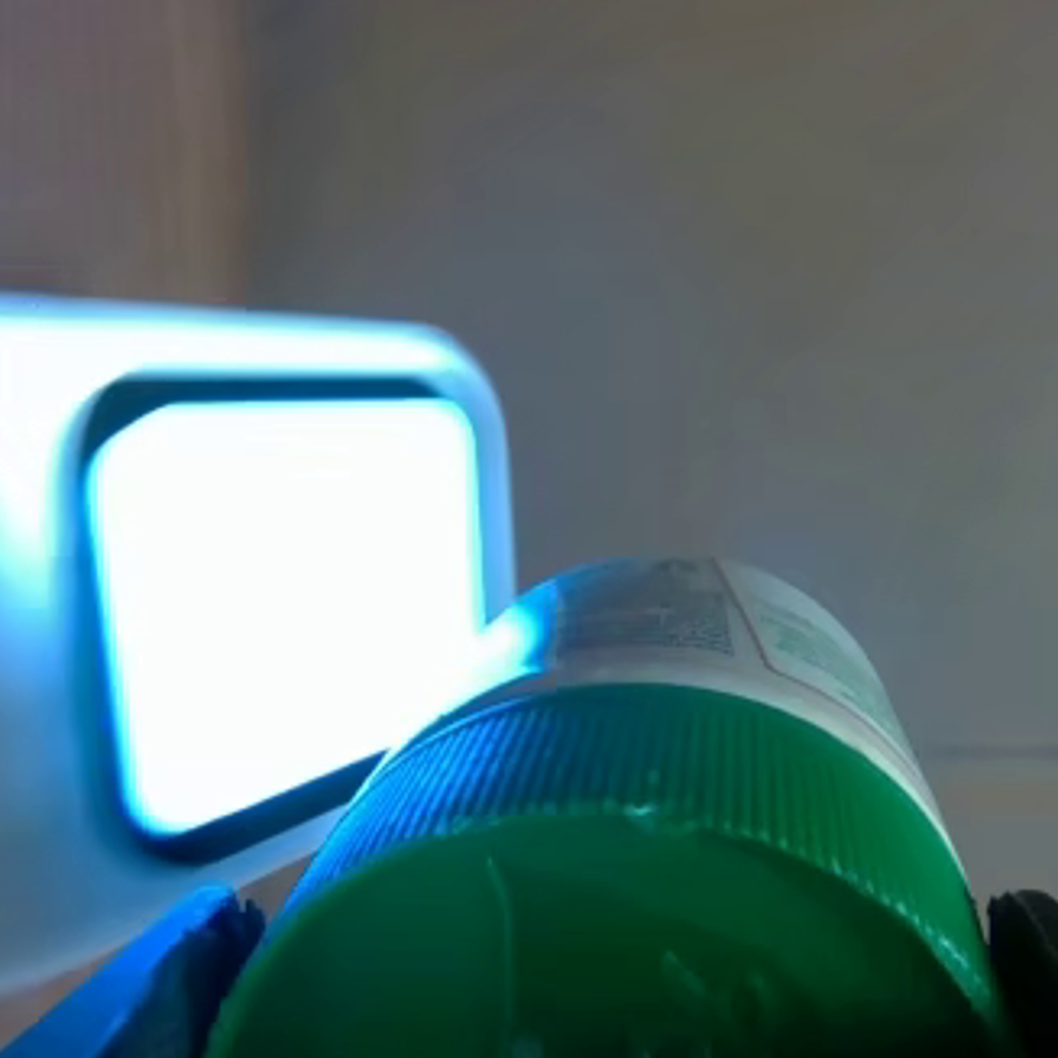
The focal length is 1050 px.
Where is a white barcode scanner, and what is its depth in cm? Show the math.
Pixel: (66, 551)
Edges: (67, 302), (67, 965)
Apparent span = 965 − 302 = 663 px
Physical span ≈ 9.0 cm
Distance = focal length × physical span ÷ apparent span = 1050 × 9.0 ÷ 663 = 14.3 cm
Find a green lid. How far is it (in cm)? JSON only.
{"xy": [629, 939], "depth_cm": 6.9}
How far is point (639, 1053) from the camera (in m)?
0.071
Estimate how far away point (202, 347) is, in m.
0.157
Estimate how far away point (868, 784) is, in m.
0.082
